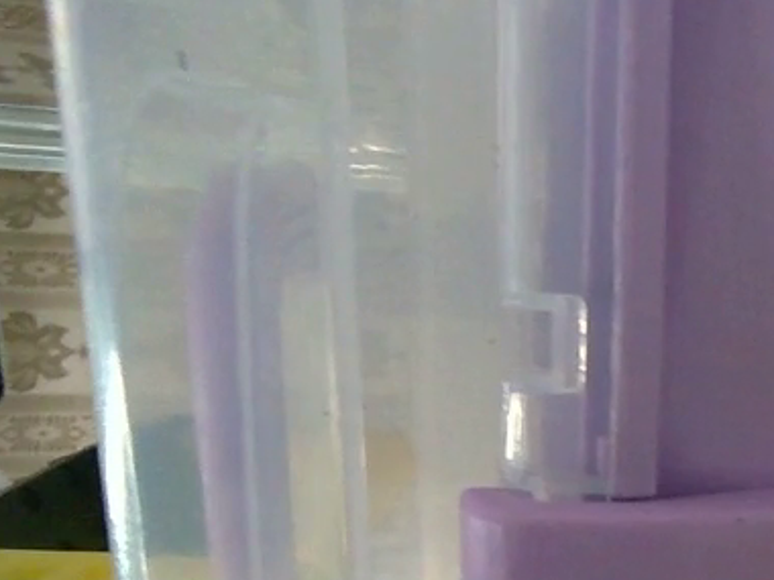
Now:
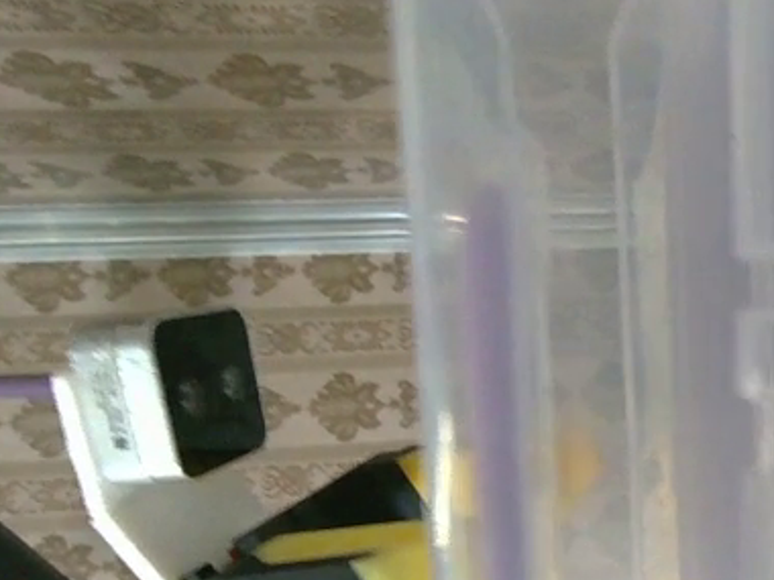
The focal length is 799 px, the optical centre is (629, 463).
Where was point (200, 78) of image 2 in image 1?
out of view
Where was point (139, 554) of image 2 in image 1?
out of view
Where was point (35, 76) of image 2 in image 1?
out of view
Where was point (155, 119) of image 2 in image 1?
out of view
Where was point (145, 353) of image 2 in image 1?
out of view
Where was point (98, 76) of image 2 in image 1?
out of view
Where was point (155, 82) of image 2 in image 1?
out of view
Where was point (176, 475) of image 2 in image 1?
out of view
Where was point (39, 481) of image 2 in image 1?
out of view
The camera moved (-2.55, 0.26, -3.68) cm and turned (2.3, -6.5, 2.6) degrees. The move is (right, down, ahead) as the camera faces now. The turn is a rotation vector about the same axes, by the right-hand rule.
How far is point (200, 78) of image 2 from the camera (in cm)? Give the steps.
Match in image 1: out of view, so can't triangulate
Depth: about 55.6 cm
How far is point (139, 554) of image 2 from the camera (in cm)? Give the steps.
Match in image 1: out of view, so can't triangulate
Depth: about 20.3 cm
